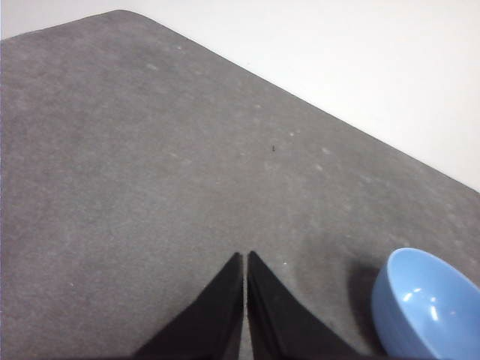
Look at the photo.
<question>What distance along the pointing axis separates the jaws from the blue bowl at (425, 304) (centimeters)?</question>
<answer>16.4 cm</answer>
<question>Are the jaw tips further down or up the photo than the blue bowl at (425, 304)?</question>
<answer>Up</answer>
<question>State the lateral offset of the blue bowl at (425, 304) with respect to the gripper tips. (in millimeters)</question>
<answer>Right by 173 mm</answer>
